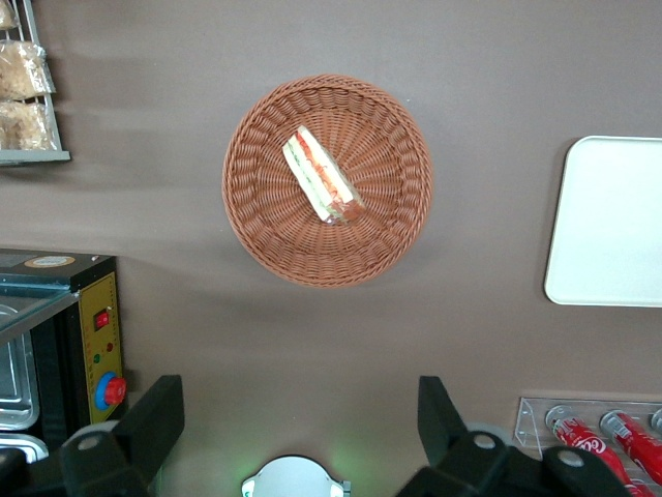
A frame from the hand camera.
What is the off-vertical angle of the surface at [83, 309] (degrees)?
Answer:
1
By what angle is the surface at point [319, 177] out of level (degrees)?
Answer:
40
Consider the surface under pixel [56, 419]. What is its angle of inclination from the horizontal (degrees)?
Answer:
6
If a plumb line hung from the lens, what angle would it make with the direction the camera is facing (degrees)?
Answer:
13
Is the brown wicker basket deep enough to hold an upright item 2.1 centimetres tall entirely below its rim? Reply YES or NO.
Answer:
YES
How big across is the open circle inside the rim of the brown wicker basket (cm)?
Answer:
27.7
